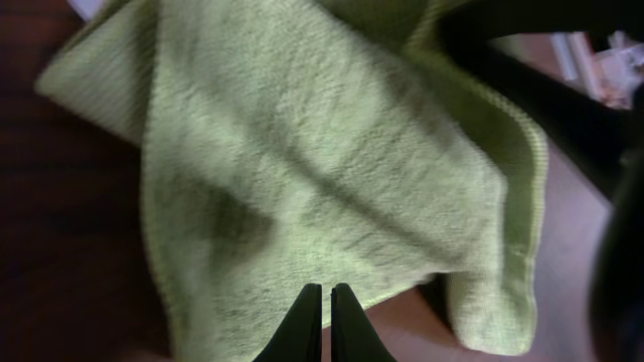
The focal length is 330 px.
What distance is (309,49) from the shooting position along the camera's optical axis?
10.1cm

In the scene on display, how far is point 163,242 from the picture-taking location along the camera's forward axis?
0.352 ft

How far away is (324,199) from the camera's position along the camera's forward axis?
0.128 meters

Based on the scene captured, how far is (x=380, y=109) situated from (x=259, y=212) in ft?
0.192

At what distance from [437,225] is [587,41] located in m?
1.133

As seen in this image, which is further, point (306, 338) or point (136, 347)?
point (136, 347)

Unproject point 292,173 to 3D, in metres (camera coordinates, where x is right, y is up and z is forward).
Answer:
(-0.012, 0.003, 0.120)

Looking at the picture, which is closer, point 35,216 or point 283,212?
point 35,216

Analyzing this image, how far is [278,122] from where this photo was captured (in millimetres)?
110

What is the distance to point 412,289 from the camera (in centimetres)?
19.7

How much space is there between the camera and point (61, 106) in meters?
0.103

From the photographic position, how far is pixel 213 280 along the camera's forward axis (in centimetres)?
11.7

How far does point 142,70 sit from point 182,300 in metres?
0.075

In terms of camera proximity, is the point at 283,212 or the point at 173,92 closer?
the point at 173,92

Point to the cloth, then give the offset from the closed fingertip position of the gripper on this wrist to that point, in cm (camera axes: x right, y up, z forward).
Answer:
[302,151], offset (-0.7, 4.4, 1.9)

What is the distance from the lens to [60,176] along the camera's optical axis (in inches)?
3.91

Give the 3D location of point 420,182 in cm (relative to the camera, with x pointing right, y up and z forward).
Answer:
(3.5, 0.0, 11.8)

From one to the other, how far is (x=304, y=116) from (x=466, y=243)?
0.078 meters
